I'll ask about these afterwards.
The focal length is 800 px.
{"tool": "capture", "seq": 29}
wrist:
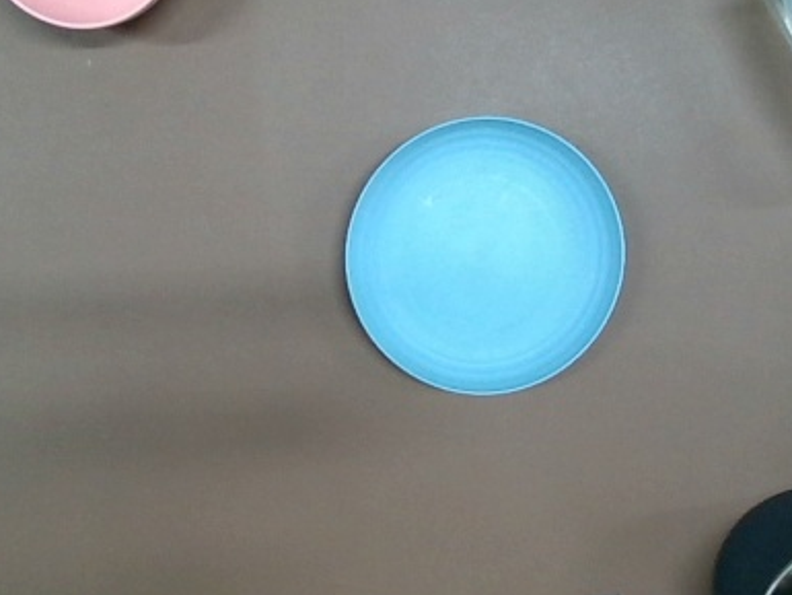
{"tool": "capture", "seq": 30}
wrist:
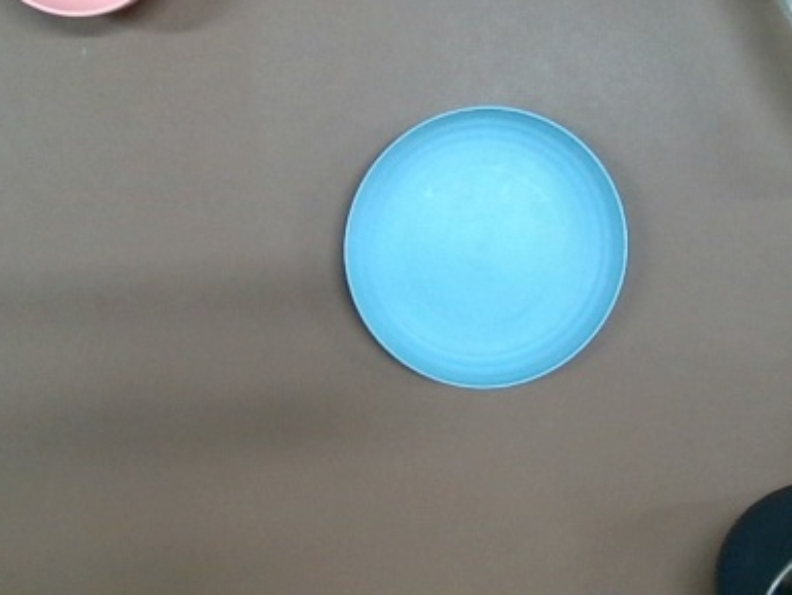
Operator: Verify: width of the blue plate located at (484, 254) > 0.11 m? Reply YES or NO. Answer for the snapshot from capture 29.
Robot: YES.
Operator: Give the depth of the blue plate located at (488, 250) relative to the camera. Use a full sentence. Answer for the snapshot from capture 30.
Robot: The camera sees the blue plate located at (488, 250) at a depth of 0.576 m.
